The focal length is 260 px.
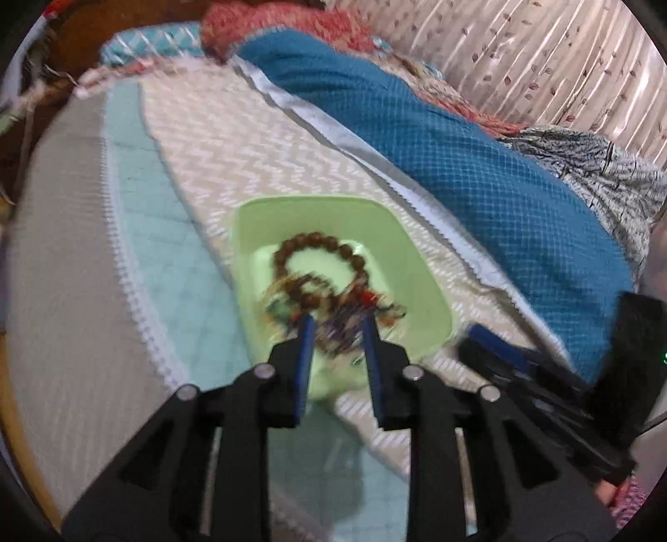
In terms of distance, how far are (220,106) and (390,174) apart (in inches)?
14.27

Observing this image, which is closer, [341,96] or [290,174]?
[290,174]

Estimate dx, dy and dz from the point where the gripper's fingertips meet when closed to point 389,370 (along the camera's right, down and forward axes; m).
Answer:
(0.018, 0.001, -0.049)

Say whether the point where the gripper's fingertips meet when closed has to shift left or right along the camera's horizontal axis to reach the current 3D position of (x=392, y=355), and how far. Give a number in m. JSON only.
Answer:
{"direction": "right", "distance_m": 0.020}

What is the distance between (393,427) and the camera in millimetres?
65

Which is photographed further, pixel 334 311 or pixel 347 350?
pixel 334 311

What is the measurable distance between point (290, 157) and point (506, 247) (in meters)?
0.34

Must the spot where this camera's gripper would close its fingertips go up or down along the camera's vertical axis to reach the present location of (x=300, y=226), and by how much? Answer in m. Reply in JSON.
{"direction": "up", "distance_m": 0.072}

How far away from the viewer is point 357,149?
0.41 metres

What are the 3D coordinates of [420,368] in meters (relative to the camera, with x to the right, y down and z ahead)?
(0.028, 0.035, 0.079)

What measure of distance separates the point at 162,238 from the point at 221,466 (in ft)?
0.75

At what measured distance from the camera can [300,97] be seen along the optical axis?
0.47m

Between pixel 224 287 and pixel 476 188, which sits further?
pixel 476 188

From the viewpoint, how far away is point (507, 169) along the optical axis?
331 millimetres

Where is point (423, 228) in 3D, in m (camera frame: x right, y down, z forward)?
(0.123, -0.050, 0.349)

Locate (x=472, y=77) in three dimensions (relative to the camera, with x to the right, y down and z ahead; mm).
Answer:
(615, -847, 814)

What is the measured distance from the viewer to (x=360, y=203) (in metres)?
0.27

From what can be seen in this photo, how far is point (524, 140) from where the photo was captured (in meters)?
0.49

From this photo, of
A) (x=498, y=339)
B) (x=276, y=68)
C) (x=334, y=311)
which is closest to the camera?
(x=498, y=339)

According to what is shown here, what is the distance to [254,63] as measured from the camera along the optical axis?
51.8 cm

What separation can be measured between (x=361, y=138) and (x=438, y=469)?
455mm

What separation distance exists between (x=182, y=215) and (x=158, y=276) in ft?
0.24

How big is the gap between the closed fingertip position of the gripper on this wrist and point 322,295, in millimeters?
87

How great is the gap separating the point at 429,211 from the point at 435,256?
0.09 m

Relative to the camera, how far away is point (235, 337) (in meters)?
0.18

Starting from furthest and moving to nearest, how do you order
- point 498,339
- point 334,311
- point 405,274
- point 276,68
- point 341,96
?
point 276,68 → point 341,96 → point 405,274 → point 334,311 → point 498,339

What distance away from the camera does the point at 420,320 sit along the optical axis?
0.773 feet
